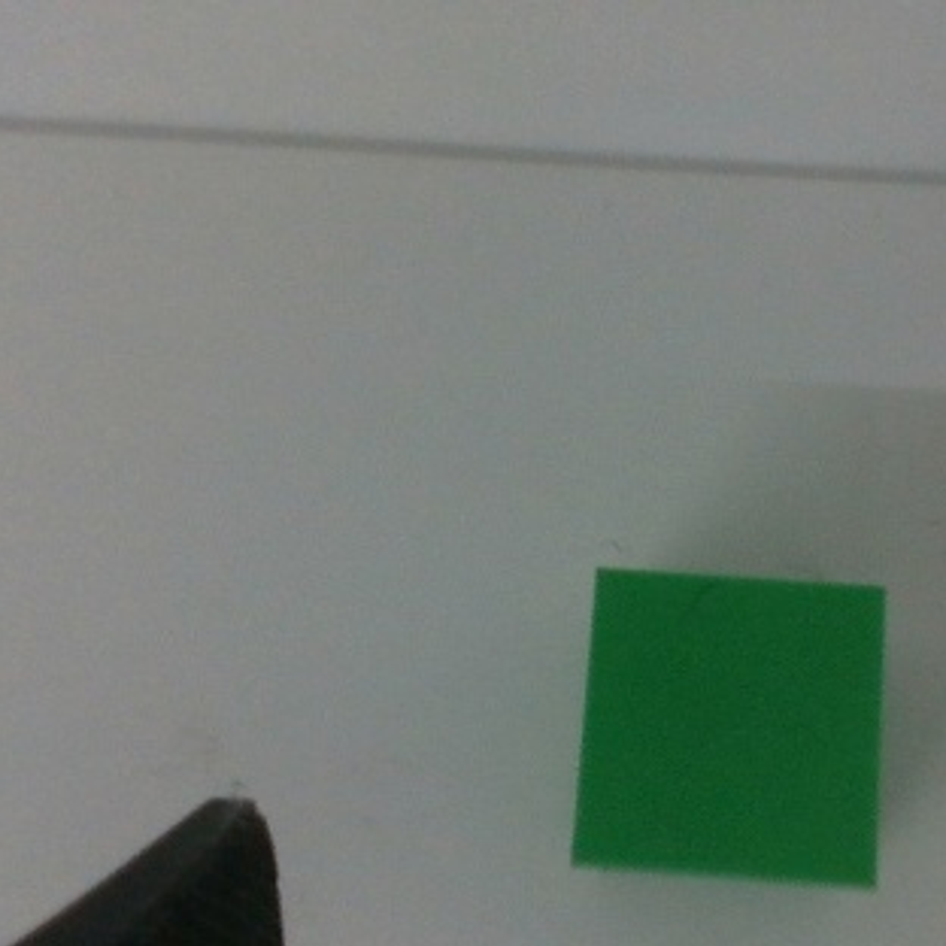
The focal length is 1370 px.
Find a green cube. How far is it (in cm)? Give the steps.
Location: (729, 762)
Opposite edges: (723, 872), (745, 579)
Size in the image = sqrt((745 - 723)^2 + (872 - 579)^2) = 294 px
True size ≈ 5.0 cm
Distance = focal length * true size / size in the image = 1370 * 5.0 / 294 = 23.3 cm
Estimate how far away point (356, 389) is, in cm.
30.5
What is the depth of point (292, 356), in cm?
30.7
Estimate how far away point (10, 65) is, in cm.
30.8
